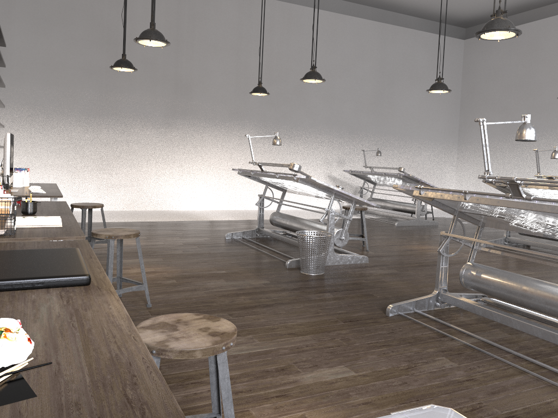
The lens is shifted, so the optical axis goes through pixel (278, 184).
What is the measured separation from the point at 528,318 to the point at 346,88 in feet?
26.4

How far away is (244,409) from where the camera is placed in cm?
202

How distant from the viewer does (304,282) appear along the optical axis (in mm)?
4197

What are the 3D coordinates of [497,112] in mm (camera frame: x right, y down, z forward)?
(5186, -1682, 11439)

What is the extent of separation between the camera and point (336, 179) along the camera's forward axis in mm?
10914

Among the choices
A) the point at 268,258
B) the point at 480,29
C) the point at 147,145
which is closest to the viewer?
the point at 268,258

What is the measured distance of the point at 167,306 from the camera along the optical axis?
336 cm

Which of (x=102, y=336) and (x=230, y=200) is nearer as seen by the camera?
(x=102, y=336)

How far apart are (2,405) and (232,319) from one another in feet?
8.16

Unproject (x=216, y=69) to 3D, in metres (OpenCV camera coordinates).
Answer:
(-1.24, -2.25, 9.49)

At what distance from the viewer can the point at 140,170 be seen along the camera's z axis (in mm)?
8964

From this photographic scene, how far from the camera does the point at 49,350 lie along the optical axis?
931mm

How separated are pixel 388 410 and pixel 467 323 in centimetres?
147

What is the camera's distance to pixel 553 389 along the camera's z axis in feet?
7.68

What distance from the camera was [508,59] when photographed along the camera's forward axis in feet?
36.8

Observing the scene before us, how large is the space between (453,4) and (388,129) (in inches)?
128

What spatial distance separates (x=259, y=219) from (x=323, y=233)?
1.46 metres

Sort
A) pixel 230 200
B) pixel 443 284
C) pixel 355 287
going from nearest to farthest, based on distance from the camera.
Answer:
pixel 443 284 → pixel 355 287 → pixel 230 200

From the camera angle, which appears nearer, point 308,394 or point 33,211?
point 308,394

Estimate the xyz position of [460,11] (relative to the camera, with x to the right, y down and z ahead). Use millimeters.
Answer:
(4400, -4198, 11719)

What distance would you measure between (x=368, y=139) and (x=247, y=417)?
9.73 meters

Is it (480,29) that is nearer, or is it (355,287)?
(355,287)

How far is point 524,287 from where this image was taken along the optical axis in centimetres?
308
